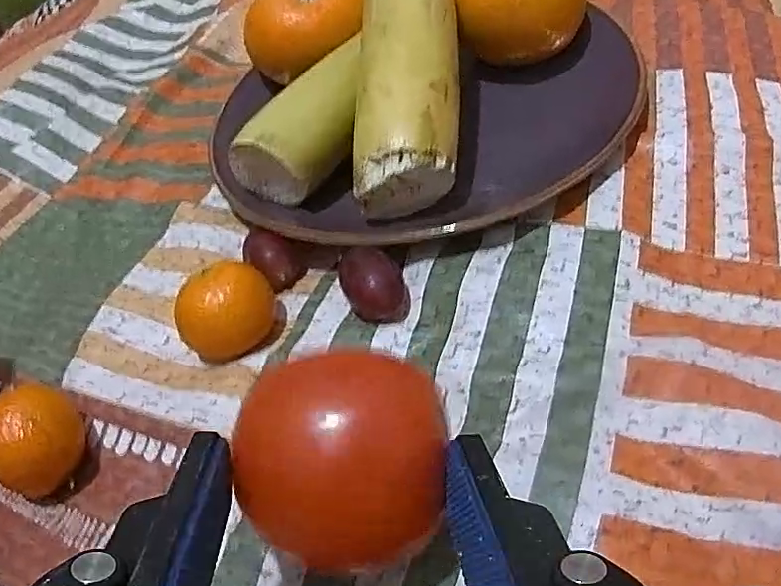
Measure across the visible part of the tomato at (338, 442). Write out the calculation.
Actual span ≈ 4.6 cm
Opposite edges: (338, 351), (338, 572)
Apparent span = 572 − 351 = 221 px
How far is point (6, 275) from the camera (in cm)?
27.7
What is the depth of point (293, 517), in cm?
11.4
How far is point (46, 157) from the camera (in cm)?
32.6
